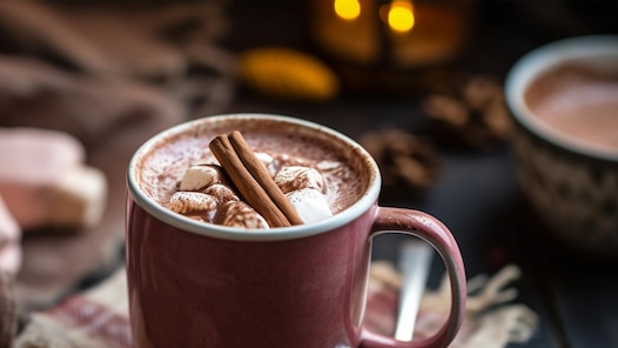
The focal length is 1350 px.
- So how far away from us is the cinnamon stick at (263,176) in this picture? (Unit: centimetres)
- approximately 46 cm
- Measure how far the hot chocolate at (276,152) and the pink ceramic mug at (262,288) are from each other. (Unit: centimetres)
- approximately 7 cm
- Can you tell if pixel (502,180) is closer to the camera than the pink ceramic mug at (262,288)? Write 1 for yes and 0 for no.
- 0
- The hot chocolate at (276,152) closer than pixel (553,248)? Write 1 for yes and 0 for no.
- 1
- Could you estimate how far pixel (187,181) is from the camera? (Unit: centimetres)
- approximately 46 cm
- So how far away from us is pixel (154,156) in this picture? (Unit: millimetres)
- approximately 479 mm
